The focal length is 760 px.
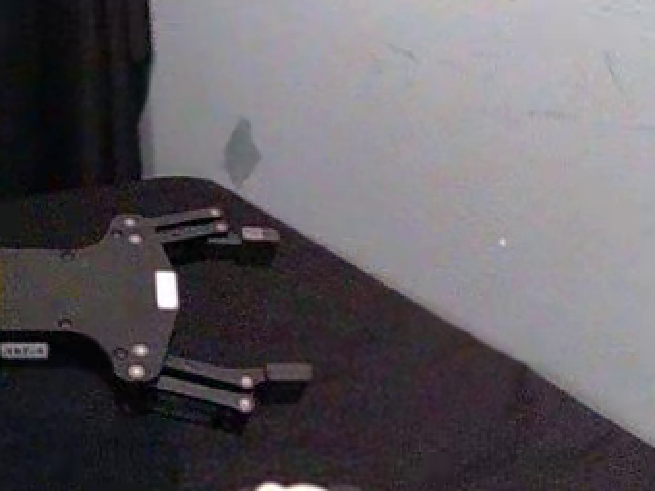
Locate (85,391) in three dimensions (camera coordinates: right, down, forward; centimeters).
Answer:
(-14.9, 9.0, 45.4)

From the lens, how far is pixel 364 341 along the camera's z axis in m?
0.541

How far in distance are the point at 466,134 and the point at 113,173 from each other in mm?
536

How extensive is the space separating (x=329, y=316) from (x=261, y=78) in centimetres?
27.0

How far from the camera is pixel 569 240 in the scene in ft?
1.612

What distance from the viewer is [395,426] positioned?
1.487 ft

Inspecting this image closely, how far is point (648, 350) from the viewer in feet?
1.512

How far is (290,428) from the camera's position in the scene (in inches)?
17.49

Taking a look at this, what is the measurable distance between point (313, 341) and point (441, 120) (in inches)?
7.19

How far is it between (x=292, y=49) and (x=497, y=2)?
230 mm

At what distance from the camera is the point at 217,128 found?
0.814 metres

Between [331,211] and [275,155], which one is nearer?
[331,211]

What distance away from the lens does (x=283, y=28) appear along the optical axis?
2.256ft

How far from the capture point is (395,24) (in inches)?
22.71

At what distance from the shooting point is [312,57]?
0.663 metres

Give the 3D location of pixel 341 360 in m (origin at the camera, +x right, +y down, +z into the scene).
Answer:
(0.008, 0.078, 0.517)

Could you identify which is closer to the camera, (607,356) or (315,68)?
(607,356)

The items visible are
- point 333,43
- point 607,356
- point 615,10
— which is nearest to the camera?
point 615,10

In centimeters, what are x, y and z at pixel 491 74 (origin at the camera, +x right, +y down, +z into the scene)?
(10.7, -11.3, 51.6)

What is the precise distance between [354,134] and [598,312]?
250mm

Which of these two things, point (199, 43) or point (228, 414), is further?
point (199, 43)

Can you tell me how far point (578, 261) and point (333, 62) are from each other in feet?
0.888

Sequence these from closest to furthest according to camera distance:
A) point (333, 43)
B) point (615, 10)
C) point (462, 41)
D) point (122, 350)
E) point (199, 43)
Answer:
1. point (122, 350)
2. point (615, 10)
3. point (462, 41)
4. point (333, 43)
5. point (199, 43)
